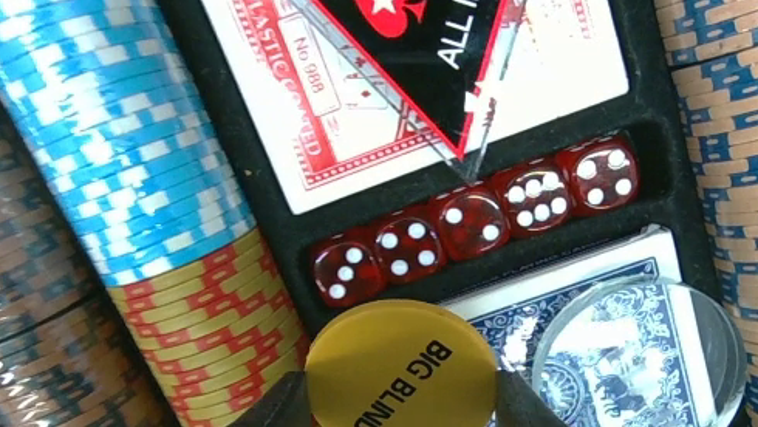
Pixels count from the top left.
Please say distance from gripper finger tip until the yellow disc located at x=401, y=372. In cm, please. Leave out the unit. 0.6
